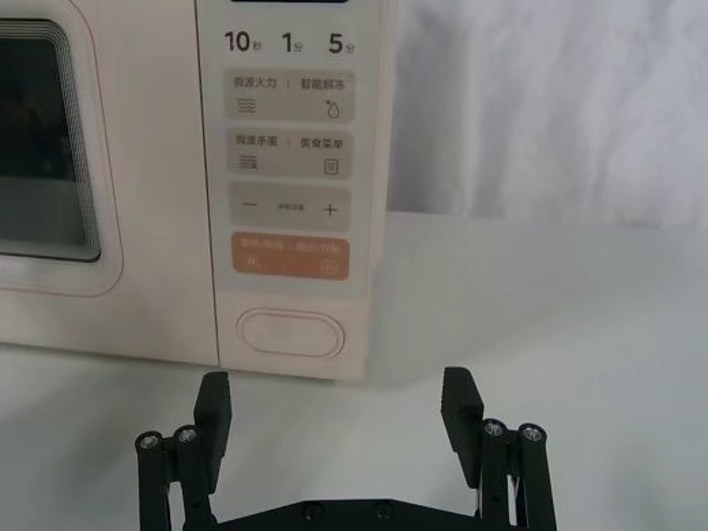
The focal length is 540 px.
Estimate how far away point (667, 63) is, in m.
0.526
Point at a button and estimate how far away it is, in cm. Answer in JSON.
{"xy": [289, 332], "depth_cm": 28.4}
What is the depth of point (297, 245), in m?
0.263
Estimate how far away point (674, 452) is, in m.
0.266
